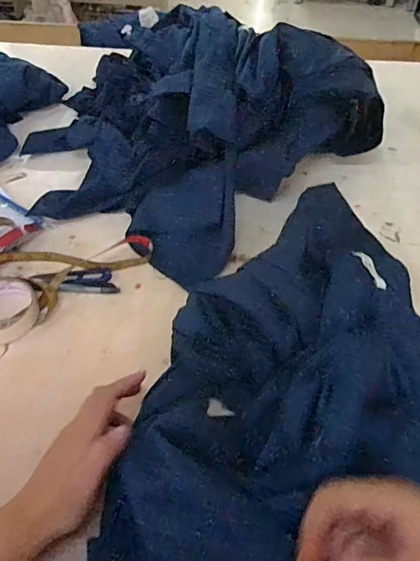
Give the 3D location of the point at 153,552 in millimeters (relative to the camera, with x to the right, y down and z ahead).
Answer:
(-42, 198, 357)

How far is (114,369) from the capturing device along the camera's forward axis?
503 millimetres

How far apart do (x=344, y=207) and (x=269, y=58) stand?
261 mm

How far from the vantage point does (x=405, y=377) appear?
454 mm

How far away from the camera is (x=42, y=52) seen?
3.616ft

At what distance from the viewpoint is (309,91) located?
682 millimetres

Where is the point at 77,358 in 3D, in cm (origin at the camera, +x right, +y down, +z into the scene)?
(-14.8, 8.5, 51.0)

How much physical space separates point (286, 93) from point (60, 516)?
1.995 ft

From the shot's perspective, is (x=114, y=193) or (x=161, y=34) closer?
(x=114, y=193)

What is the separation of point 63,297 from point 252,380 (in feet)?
0.86

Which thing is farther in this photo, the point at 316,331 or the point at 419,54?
the point at 419,54

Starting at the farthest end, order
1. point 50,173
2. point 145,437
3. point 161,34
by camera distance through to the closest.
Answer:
1. point 161,34
2. point 50,173
3. point 145,437

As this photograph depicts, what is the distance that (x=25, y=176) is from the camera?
741mm

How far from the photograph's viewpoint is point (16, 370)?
500 mm

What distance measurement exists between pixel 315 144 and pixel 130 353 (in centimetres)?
43.4

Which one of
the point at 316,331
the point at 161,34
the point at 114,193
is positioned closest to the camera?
the point at 316,331

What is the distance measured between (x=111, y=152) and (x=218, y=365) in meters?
0.42

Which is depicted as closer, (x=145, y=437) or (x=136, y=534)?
(x=136, y=534)

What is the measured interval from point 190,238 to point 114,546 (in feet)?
1.17

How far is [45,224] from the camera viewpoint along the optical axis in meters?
0.64

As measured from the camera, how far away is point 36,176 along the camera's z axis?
2.450ft

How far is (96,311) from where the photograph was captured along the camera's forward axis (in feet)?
1.82

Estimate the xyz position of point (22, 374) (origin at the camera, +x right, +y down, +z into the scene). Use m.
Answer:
(-0.203, 0.100, 0.496)
